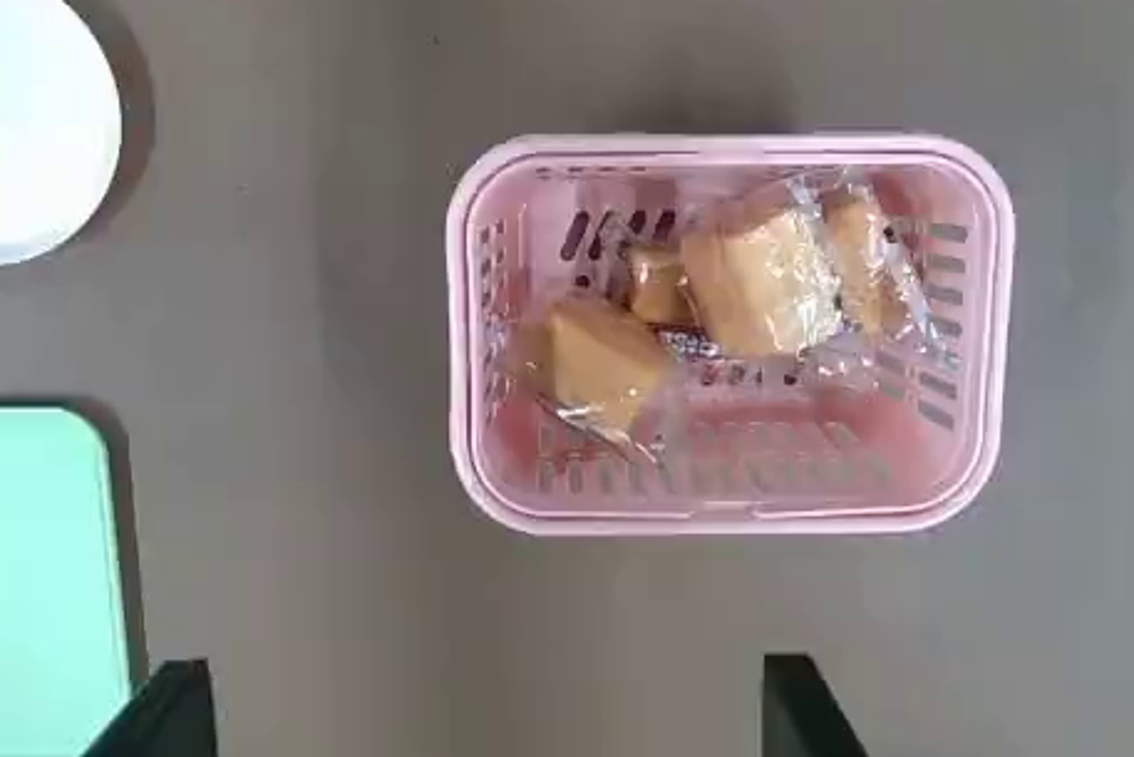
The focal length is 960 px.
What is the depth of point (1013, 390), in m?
0.63
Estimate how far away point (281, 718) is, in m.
0.67
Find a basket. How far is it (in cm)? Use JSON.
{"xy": [720, 470], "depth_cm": 55.1}
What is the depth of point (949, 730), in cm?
66.8
